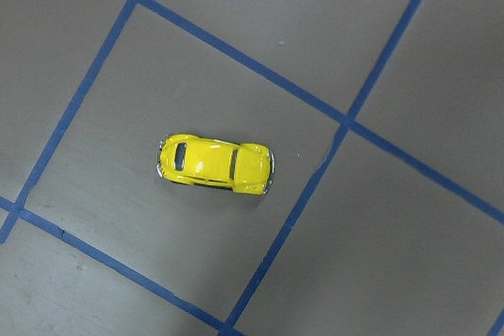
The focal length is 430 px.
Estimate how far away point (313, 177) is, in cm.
43.6
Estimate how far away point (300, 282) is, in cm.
44.2
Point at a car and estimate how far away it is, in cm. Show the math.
Location: (192, 159)
Opposite edges: (158, 155), (273, 171)
Apparent size = sqrt((273 - 158)^2 + (171 - 155)^2) = 116 px
True size: about 11.0 cm
Distance = focal length * true size / apparent size = 430 * 11.0 / 116 = 40.8 cm
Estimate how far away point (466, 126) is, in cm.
43.7
